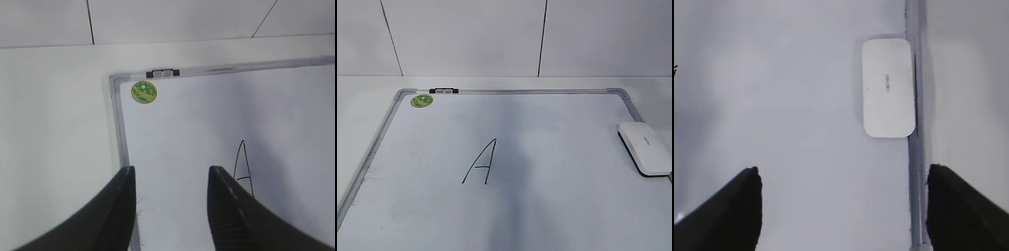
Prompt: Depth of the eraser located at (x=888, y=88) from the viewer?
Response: 16.0 inches.

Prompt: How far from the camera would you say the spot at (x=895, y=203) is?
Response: 15.8 inches.

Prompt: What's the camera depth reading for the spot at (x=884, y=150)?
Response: 16.5 inches.

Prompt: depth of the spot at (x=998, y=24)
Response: 17.8 inches.

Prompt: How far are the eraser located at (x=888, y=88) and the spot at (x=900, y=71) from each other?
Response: 1.0 inches.

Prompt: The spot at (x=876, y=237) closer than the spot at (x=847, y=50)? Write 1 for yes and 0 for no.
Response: 1

